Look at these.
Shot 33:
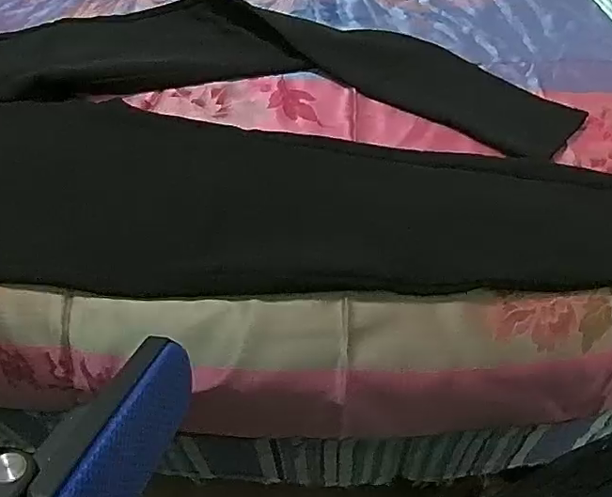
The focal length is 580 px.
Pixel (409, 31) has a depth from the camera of 701mm.
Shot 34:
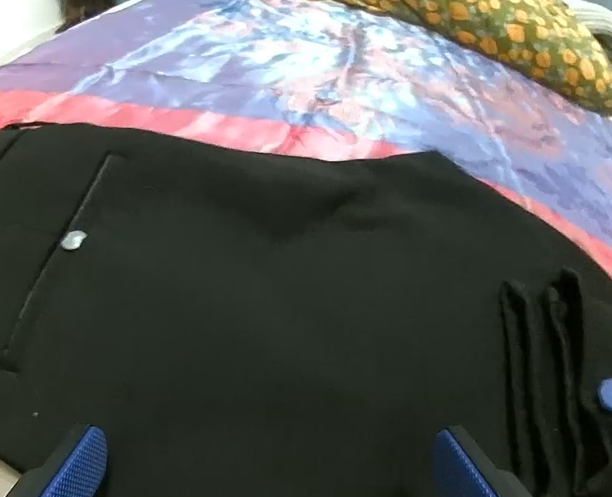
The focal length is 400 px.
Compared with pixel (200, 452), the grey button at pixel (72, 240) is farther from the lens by 37mm.
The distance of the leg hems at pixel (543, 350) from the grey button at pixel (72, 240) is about 228mm.
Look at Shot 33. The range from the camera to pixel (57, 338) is 388mm.
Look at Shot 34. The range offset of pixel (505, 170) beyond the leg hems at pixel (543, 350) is 189mm.
